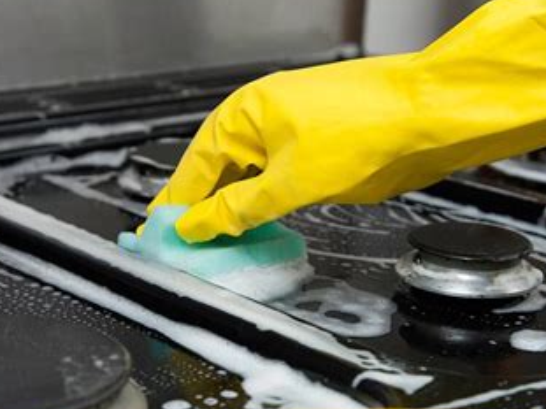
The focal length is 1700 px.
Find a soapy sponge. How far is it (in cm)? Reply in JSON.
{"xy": [227, 257], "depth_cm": 73.0}
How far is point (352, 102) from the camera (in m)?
0.69
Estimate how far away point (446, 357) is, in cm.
67.4
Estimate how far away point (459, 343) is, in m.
0.69
